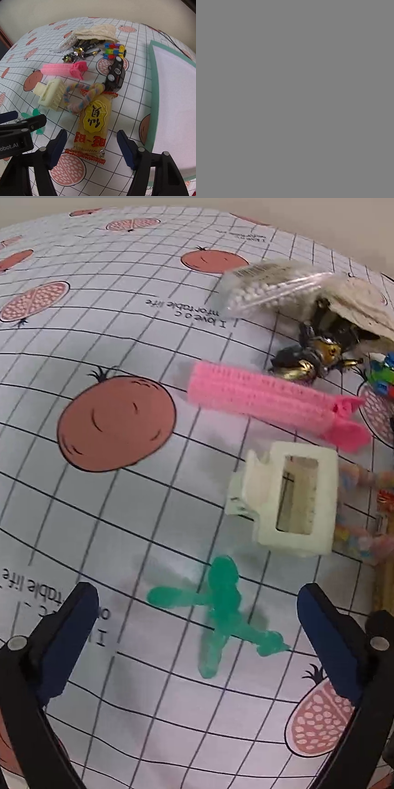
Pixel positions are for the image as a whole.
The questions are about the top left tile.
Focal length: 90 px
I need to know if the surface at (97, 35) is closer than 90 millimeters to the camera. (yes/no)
no
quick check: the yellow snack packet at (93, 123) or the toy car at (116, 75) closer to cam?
the yellow snack packet
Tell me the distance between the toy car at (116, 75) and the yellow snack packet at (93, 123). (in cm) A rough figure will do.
8 centimeters
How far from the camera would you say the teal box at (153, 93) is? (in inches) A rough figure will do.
6 inches
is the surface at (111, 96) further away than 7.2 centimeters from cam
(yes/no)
yes
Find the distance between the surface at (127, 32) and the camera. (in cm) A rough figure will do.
24 centimeters
